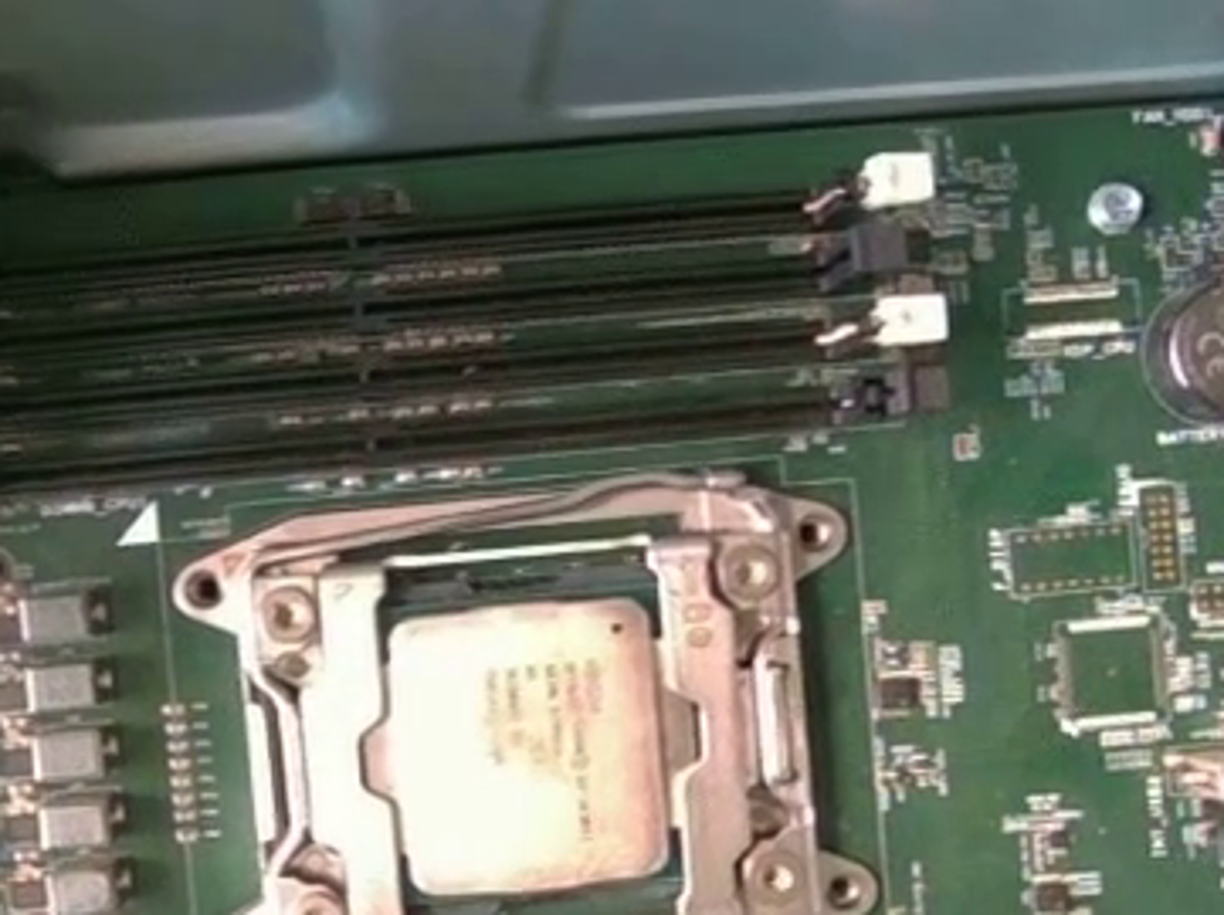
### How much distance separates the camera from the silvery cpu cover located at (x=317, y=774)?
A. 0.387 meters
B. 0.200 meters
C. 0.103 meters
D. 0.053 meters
B

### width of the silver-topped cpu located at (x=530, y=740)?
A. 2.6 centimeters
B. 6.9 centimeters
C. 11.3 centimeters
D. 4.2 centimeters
D

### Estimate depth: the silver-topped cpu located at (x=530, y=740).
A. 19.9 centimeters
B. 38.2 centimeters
A

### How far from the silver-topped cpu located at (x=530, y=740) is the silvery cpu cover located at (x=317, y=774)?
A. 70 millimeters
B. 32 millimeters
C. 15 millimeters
B

